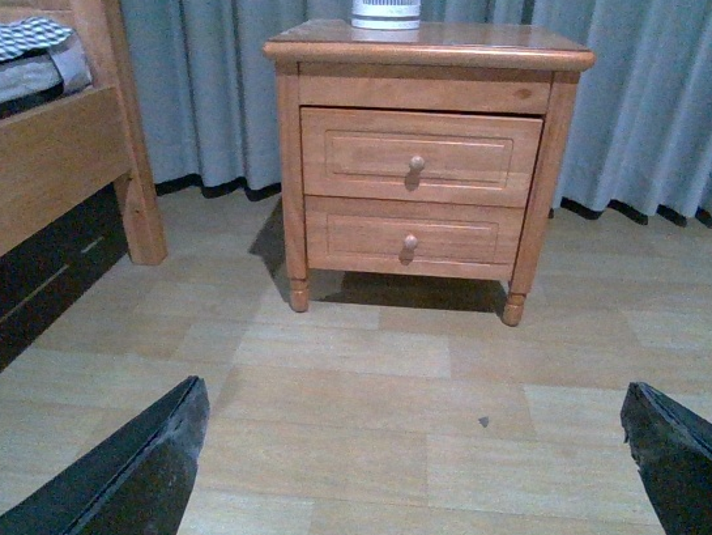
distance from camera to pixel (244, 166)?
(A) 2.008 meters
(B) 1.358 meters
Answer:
(B)
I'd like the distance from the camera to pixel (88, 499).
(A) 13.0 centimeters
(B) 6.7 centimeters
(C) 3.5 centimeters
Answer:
(B)
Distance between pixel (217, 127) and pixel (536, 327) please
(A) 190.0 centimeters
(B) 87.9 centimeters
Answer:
(B)
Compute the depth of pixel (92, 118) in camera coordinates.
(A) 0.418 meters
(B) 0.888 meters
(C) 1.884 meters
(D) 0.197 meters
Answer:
(B)
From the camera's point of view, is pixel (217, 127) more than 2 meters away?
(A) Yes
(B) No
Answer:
(B)
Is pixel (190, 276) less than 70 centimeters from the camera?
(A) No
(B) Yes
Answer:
(A)
